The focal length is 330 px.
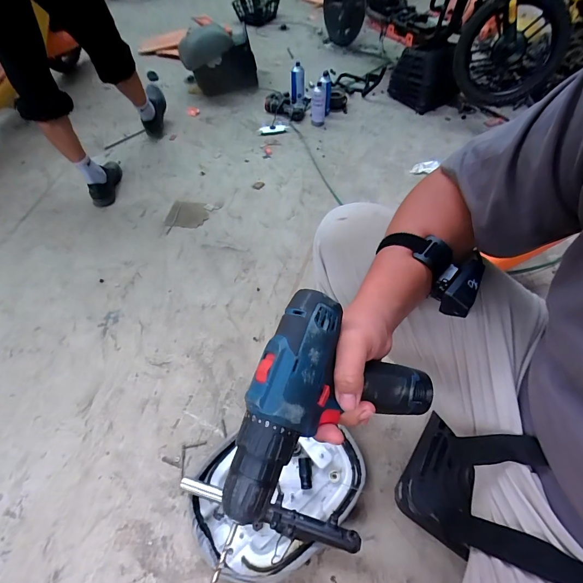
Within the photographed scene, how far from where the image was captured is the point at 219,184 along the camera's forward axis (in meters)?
1.21

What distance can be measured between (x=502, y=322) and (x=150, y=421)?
2.530 feet

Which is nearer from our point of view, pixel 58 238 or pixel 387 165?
pixel 58 238

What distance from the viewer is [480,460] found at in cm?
37.5

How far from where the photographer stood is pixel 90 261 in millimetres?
1043

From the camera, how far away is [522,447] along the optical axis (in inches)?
13.40

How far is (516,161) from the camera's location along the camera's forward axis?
29.9 cm

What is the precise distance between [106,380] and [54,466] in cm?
20.7

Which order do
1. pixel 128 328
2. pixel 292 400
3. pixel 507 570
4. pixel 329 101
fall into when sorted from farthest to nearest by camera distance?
pixel 329 101 > pixel 128 328 > pixel 507 570 > pixel 292 400

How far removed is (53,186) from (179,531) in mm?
1210

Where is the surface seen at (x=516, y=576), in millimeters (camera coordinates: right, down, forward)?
(212, 270, 308)

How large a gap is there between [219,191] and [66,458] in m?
0.91

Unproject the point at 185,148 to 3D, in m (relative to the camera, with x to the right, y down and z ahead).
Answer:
(-0.407, -0.548, 1.252)

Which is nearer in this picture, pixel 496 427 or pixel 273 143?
pixel 496 427

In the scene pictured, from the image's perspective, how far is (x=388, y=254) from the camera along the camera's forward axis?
379 millimetres

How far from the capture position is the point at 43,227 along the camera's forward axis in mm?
1113

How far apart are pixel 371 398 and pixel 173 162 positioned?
120.0 cm

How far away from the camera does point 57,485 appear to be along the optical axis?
71.5 cm

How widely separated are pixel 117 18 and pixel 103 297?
59.15 inches

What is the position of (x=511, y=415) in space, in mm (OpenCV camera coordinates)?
(243, 137, 361)

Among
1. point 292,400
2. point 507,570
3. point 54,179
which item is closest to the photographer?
point 292,400

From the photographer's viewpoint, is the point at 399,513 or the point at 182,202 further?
the point at 182,202

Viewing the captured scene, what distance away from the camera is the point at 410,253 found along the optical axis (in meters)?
0.37
